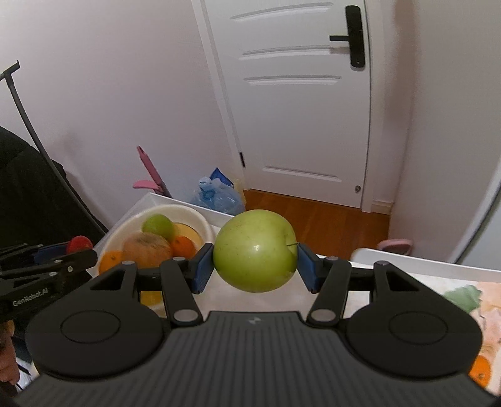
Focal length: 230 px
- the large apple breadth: 4 centimeters
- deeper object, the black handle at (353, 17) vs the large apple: The black handle
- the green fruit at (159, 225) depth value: 34 centimeters
